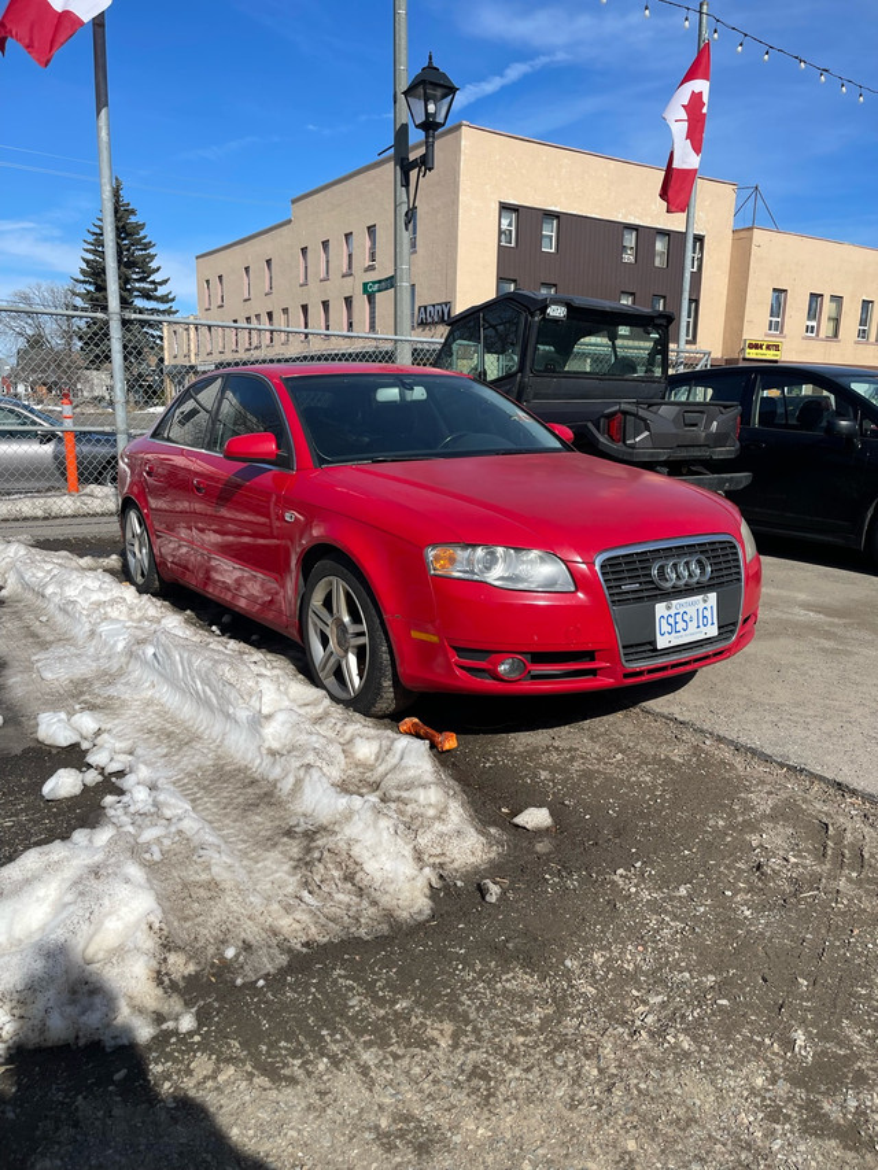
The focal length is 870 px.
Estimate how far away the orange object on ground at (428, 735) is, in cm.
351.2
